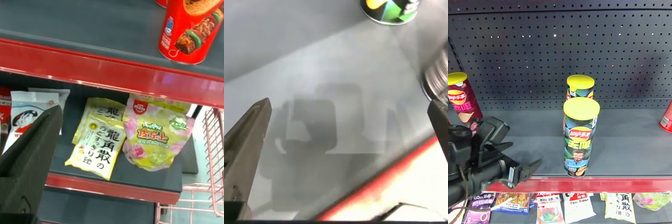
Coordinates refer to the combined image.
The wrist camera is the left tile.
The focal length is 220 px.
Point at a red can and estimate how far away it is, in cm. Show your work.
Pixel: (191, 25)
Endpoints: (164, 22), (216, 33)
Apparent size = √((216 - 164)² + (33 - 22)²) = 53 px
True size ≈ 6.0 cm
Depth = focal length · true size / apparent size = 220 · 6.0 / 53 = 24.9 cm
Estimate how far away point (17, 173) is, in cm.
8.0
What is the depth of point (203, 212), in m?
1.07
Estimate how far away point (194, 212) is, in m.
1.07
